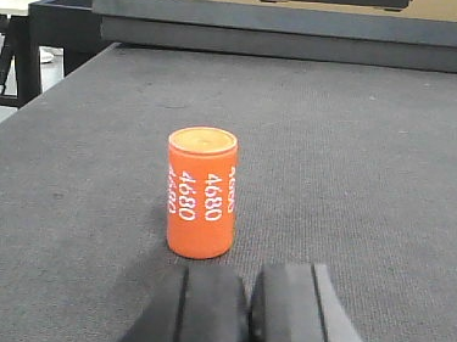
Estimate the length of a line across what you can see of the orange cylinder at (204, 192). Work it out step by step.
Physical size ≈ 4.4 cm
Edges: (167, 192), (235, 192)
Size in pixels = 235 − 167 = 68 px
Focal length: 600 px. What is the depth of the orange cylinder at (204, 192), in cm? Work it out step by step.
Distance = focal length × physical size ÷ size in pixels = 600 × 4.4 ÷ 68 = 38.8 cm
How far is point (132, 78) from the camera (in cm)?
77.7
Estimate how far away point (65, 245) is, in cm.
40.5
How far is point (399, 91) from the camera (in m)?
0.79
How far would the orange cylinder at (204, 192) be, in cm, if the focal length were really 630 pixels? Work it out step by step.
Distance = focal length × physical size ÷ size in pixels = 630 × 4.4 ÷ 68 = 40.8 cm
